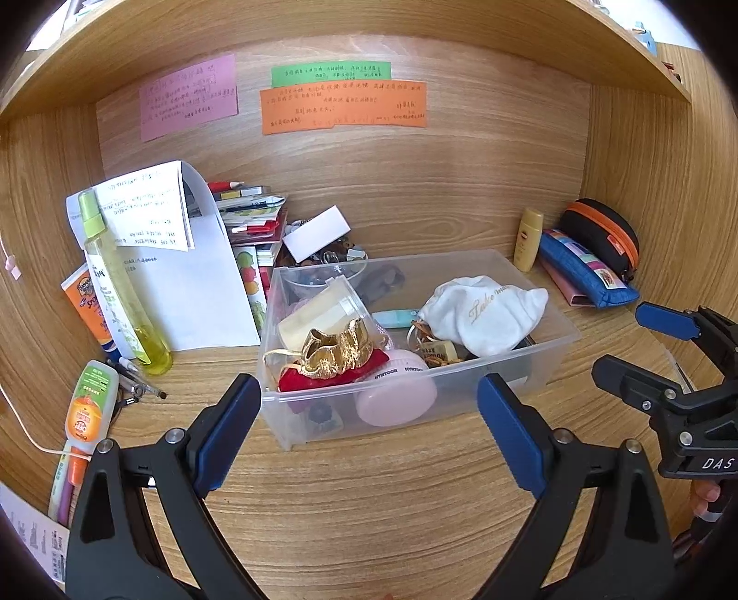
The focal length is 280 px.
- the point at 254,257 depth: 25.9cm
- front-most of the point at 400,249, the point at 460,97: the point at 460,97
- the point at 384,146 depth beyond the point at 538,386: 9.3cm
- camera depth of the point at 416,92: 27.7cm
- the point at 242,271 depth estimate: 26.3cm
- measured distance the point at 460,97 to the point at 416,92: 6.1cm
